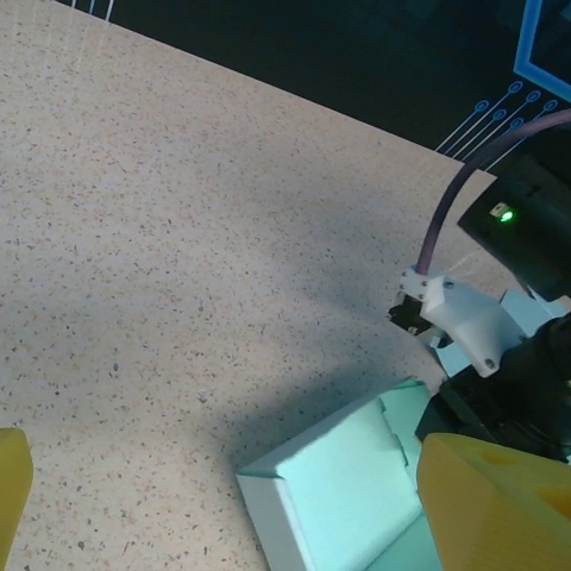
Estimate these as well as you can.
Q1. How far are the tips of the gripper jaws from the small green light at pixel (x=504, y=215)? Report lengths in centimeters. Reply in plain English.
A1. Distance is 19.5 cm.

